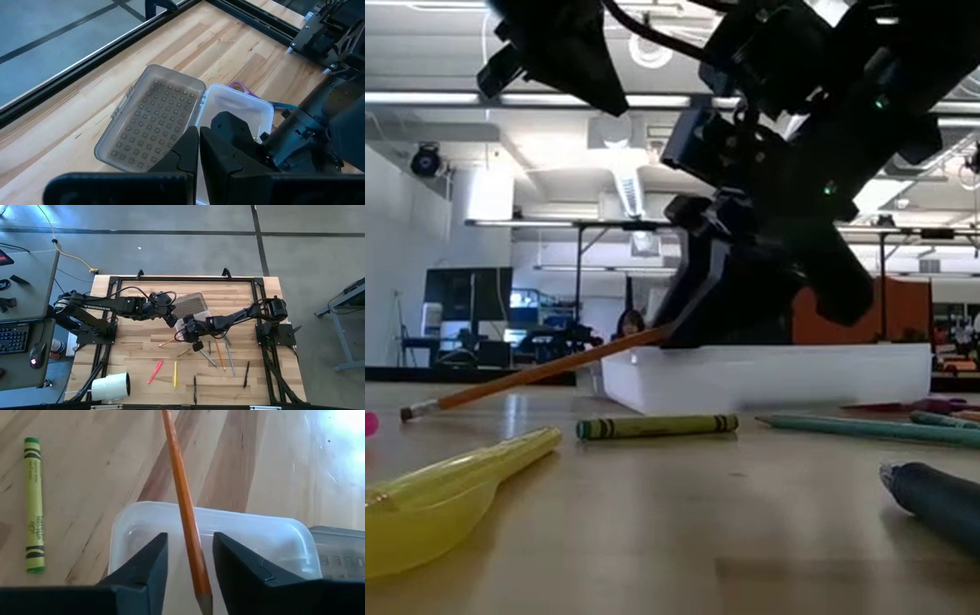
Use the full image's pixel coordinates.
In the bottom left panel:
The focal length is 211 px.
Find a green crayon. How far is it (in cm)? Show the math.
Position in the image: (33, 504)
Endpoints: (33, 438), (35, 572)
Apparent size = sqrt((35 - 33)**2 + (572 - 438)**2) = 134 px
Real size ~ 8.2 cm
Depth = focal length * real size / apparent size = 211 * 8.2 / 134 = 12.9 cm
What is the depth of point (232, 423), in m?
0.209
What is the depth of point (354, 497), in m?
0.244
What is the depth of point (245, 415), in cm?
21.9
